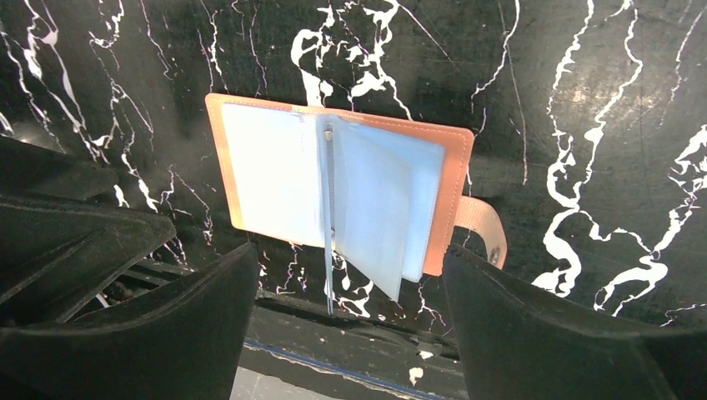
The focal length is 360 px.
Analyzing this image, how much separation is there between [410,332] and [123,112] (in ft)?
0.900

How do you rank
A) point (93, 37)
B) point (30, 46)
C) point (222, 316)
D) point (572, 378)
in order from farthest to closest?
point (30, 46), point (93, 37), point (222, 316), point (572, 378)

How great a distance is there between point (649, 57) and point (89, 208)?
24.4 cm

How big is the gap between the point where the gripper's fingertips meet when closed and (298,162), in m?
0.088

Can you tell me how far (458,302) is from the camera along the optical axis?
0.127 m

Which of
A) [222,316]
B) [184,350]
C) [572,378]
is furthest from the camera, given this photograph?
[222,316]

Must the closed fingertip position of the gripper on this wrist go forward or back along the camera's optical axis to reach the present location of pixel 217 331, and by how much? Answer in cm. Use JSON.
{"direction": "back", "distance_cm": 4.6}

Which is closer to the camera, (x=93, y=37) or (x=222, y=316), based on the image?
(x=222, y=316)

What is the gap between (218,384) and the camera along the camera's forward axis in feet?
0.344

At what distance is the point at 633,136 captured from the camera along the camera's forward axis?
0.164 meters

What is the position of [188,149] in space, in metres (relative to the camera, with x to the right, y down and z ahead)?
(-0.118, -0.039, 0.257)

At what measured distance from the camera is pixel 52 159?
0.215 meters

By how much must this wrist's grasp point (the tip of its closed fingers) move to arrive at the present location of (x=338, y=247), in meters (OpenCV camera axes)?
(-0.009, 0.012, 0.106)

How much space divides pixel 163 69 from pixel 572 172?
0.800 ft

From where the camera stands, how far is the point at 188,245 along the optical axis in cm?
32.2

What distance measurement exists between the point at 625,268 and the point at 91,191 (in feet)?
1.086

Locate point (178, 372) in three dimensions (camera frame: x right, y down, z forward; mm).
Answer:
(-40, 38, 81)

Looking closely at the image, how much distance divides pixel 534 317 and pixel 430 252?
0.512 feet

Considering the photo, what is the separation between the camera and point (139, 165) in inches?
11.13

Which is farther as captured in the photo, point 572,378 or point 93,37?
point 93,37

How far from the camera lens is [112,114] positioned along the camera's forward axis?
10.28 inches

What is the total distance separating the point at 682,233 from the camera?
0.595ft

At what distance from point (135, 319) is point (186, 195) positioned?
0.233 m

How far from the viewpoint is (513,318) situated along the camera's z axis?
83 millimetres

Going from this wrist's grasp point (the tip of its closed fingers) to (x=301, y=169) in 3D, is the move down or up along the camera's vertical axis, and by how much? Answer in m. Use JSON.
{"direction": "up", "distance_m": 0.040}

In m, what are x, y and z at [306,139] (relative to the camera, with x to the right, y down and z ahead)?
(-0.028, -0.037, 0.210)

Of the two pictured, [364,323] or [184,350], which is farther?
[364,323]
